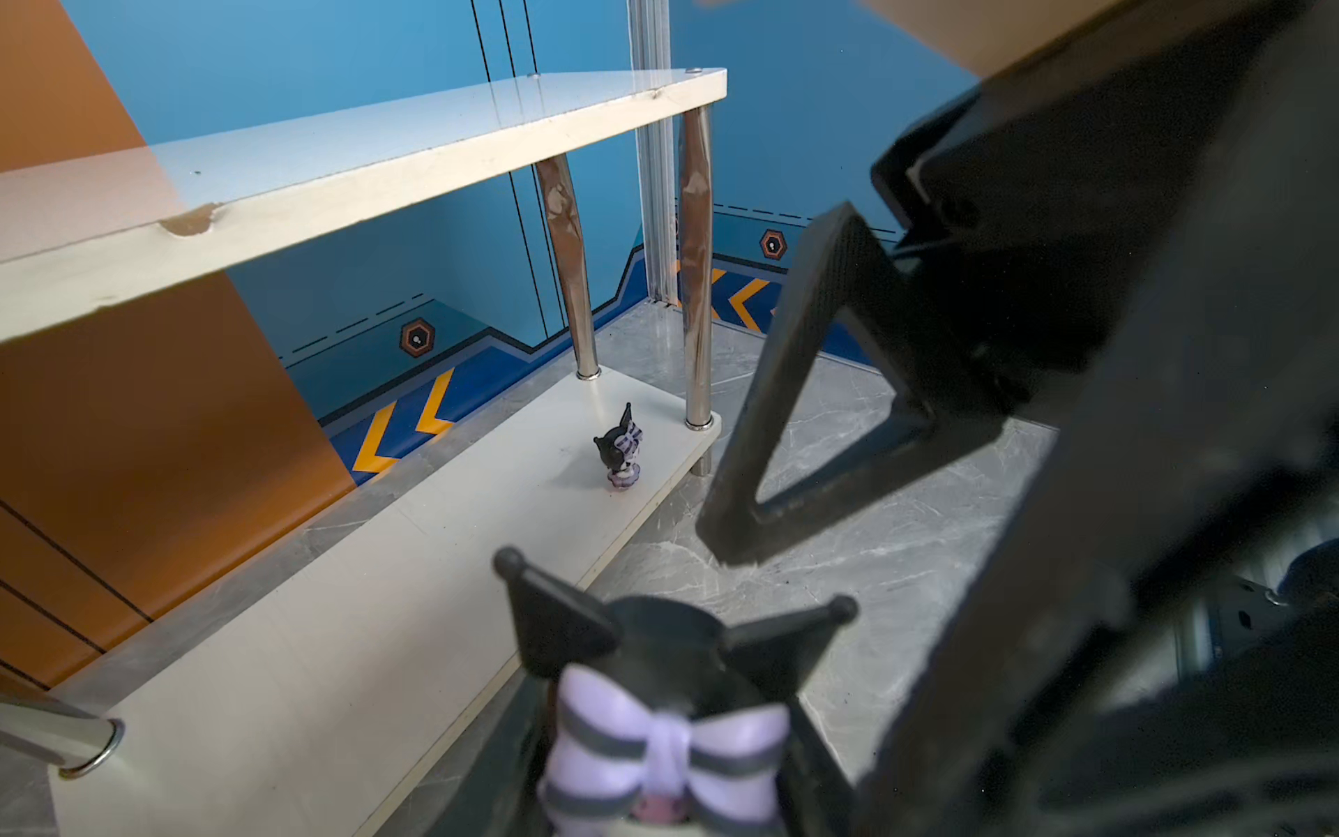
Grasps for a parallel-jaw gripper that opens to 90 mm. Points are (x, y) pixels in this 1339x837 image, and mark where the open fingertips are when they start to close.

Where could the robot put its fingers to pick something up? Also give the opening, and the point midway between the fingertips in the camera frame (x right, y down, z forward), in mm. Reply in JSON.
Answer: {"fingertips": [[589, 474], [651, 439]], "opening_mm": 65, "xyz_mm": [-28, 39, 415]}

